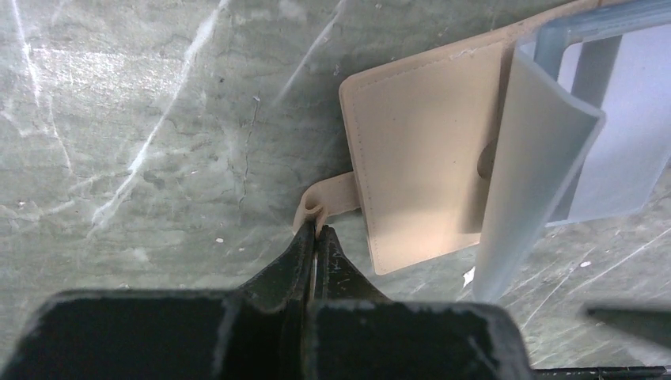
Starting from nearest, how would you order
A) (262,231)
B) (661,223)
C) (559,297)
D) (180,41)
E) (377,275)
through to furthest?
(180,41) → (262,231) → (377,275) → (661,223) → (559,297)

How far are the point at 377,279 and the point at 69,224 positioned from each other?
0.146 m

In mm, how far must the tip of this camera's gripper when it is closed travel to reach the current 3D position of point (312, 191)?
19

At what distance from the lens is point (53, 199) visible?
0.410ft

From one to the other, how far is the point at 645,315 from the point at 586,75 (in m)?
0.081

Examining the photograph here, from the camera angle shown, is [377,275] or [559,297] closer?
[377,275]

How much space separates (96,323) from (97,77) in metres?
0.101

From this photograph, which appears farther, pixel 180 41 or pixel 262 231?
pixel 262 231

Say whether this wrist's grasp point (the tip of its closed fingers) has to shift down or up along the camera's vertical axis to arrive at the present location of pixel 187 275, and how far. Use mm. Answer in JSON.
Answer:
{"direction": "down", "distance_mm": 22}

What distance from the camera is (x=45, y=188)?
122 mm

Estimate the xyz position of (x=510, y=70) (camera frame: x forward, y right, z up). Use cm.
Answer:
(12.0, 6.2, 4.3)

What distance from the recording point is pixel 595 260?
0.745 ft

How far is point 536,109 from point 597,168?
0.068 m

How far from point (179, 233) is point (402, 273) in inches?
4.67

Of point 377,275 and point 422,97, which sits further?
point 377,275

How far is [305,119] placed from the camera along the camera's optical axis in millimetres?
127

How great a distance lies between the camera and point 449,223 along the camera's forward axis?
161mm

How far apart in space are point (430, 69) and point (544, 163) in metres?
0.048

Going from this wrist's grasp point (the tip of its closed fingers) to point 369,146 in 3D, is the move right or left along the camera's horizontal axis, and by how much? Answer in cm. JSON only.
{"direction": "right", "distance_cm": 1.9}

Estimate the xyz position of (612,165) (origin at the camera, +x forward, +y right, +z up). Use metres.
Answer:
(0.146, 0.120, 0.012)

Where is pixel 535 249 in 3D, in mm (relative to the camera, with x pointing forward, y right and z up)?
(206, 122, -35)

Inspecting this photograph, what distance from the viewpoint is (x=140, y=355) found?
3.0cm

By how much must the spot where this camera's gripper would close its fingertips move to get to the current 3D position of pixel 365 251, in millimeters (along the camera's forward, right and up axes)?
(27, 22, -13)

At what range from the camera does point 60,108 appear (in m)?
0.108

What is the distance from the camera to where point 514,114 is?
0.385ft

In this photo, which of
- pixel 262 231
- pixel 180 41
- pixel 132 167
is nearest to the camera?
pixel 180 41

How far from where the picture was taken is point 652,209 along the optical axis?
0.206m
